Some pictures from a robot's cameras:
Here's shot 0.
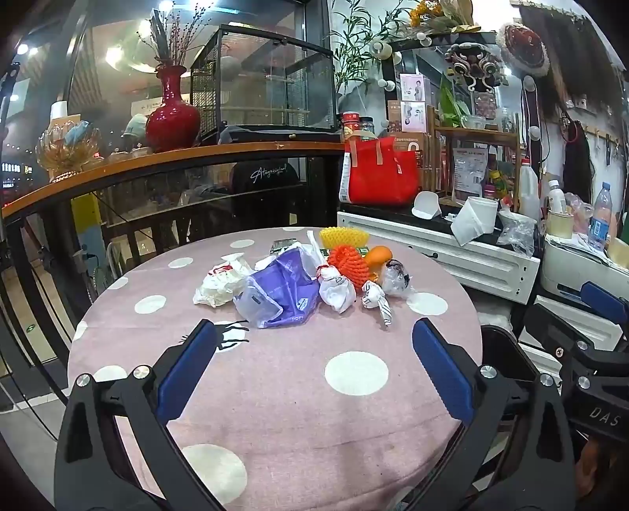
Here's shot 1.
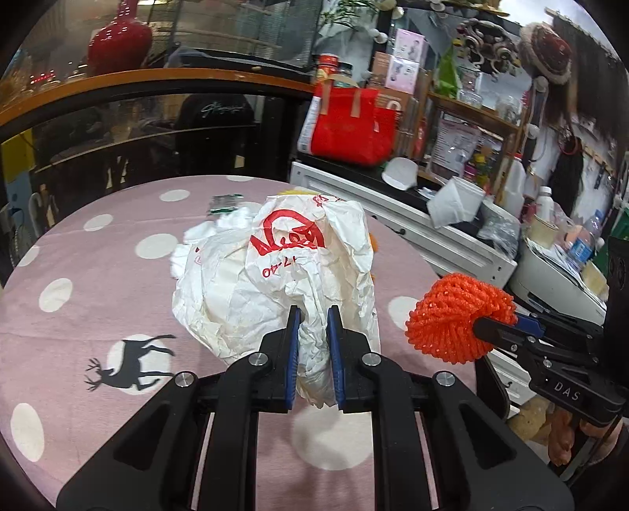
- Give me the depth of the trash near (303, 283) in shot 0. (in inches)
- 15 in
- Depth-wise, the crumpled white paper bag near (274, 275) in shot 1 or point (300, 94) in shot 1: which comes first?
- The crumpled white paper bag near (274, 275) in shot 1
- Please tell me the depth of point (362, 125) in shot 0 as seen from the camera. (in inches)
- 41 in
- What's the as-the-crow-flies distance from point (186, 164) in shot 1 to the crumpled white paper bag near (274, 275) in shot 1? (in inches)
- 52 in
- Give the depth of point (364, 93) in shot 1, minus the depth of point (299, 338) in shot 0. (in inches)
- 12 in
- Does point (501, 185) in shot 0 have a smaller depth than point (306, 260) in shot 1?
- Nope
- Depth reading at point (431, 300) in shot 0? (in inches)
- 14 in
